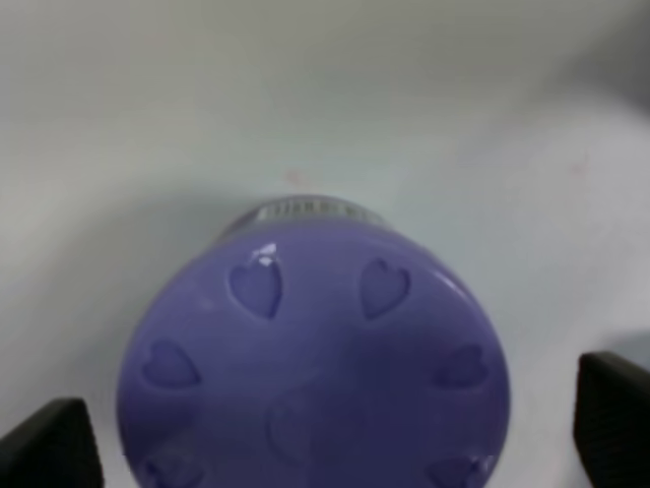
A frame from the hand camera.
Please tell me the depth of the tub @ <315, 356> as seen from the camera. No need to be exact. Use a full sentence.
The tub @ <315, 356> sits 112 millimetres from the camera.
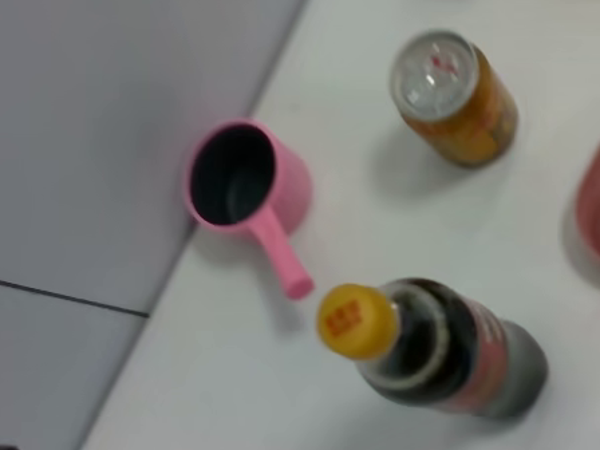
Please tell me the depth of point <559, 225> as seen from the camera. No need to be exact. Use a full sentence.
Point <559, 225> sits 527 millimetres from the camera.
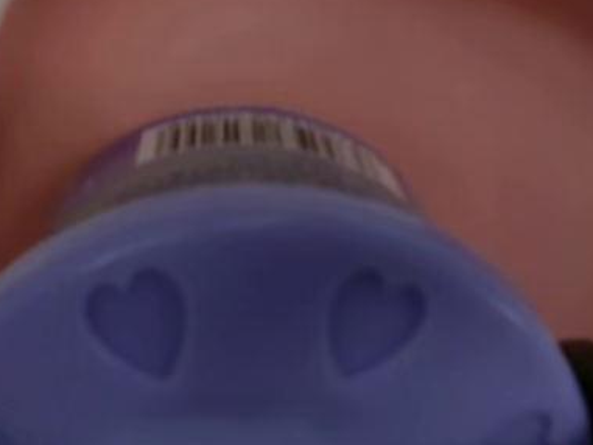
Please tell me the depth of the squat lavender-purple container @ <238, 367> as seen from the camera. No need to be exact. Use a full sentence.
The squat lavender-purple container @ <238, 367> sits 84 millimetres from the camera.
